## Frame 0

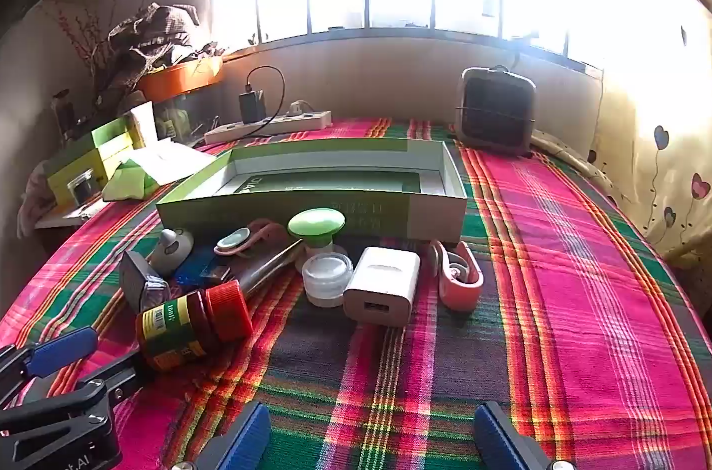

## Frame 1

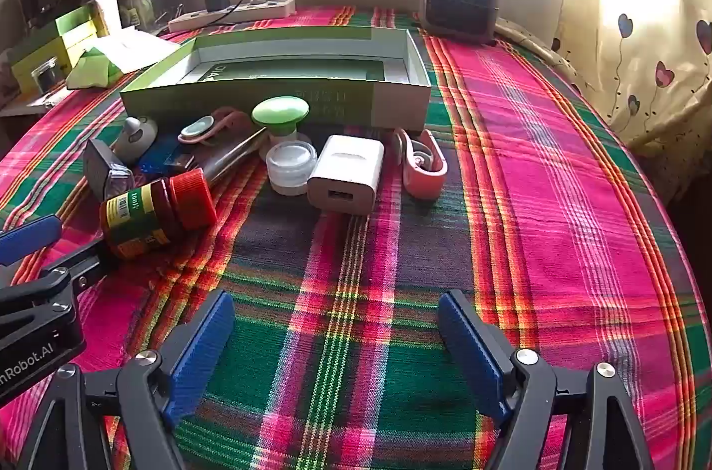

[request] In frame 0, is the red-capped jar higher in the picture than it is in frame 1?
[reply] no
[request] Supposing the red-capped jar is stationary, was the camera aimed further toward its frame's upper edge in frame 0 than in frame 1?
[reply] yes
